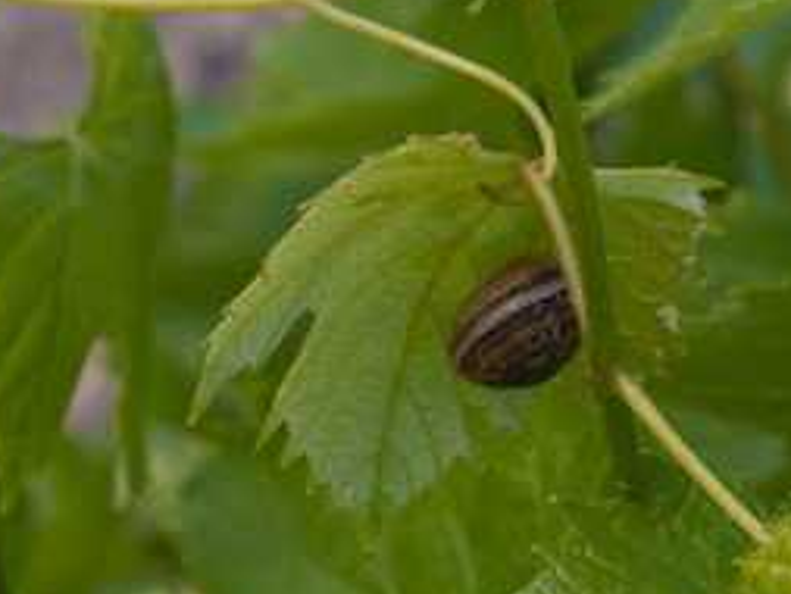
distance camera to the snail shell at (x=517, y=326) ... 70.5 cm.
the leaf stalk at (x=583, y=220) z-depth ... 68.7 cm.
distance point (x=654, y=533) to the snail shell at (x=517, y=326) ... 4.4 cm.
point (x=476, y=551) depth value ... 82.2 cm.
